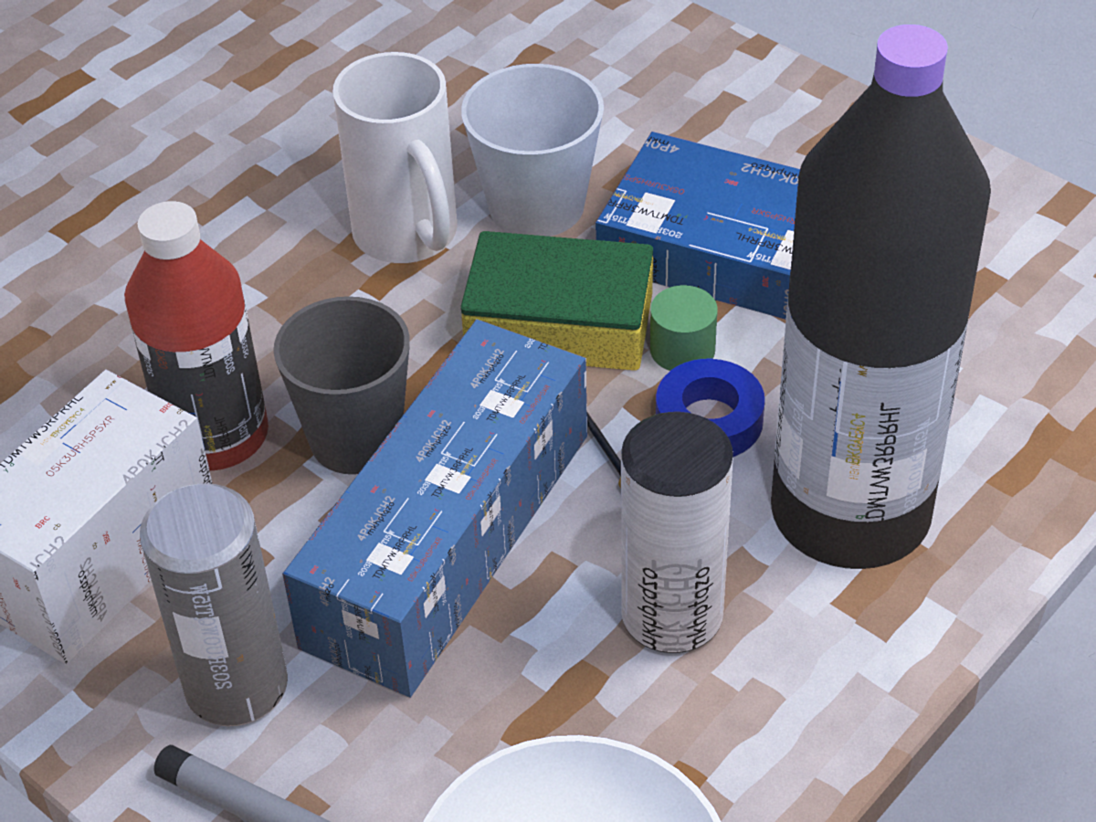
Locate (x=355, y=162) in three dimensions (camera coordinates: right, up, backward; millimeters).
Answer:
(-114, 148, -1181)

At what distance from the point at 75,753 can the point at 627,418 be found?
0.357 metres

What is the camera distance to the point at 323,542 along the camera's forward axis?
0.999m

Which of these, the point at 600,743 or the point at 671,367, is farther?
the point at 671,367

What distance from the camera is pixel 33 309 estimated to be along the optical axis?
3.976 ft

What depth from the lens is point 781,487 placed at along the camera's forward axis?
1.056m

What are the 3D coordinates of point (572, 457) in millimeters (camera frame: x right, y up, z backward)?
(14, -26, -1116)

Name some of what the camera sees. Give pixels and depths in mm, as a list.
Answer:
- cup (528, 124): 1256 mm
- box (88, 510): 999 mm

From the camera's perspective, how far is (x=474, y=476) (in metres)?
1.025

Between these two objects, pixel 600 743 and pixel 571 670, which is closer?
pixel 600 743

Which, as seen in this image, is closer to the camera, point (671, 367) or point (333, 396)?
point (333, 396)

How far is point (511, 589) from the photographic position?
3.470 ft

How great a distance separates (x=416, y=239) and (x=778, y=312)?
0.739 feet

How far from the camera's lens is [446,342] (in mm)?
1183

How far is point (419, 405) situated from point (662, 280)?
21.5 cm

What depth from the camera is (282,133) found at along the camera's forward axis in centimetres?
131.8

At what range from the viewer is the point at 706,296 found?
1155 mm

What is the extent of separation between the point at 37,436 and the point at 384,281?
265 millimetres
